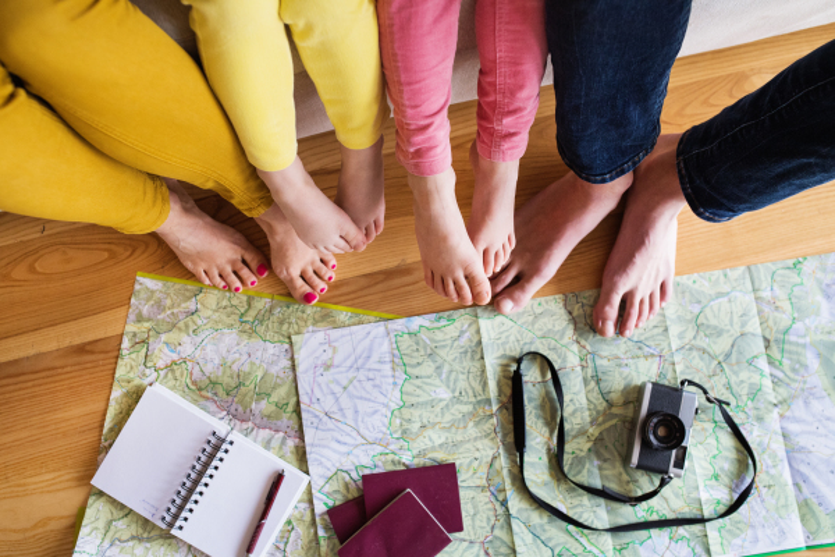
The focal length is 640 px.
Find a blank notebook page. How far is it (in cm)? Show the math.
Position in the image: (155, 453)
Edges: (123, 503), (187, 403)
Span in the image = sqrt((187 - 123)**2 + (503 - 403)**2) = 119 px
True span ~ 15.6 cm
Depth = focal length * true span / span in the image = 640 * 15.6 / 119 = 83.9 cm
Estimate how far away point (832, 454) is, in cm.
81.3
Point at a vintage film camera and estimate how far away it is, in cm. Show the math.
Position in the image: (663, 429)
Edges: (656, 472), (668, 387)
Span in the image = sqrt((668 - 656)**2 + (472 - 387)**2) = 86 px
True span ~ 10.7 cm
Depth = focal length * true span / span in the image = 640 * 10.7 / 86 = 79.6 cm
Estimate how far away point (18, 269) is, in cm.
91.2
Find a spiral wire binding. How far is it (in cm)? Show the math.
Position in the image: (196, 481)
Edges: (169, 527), (230, 429)
Span in the image = sqrt((230 - 169)**2 + (527 - 429)**2) = 115 px
True span ~ 14.8 cm
Depth = focal length * true span / span in the image = 640 * 14.8 / 115 = 82.4 cm
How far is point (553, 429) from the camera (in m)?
0.830
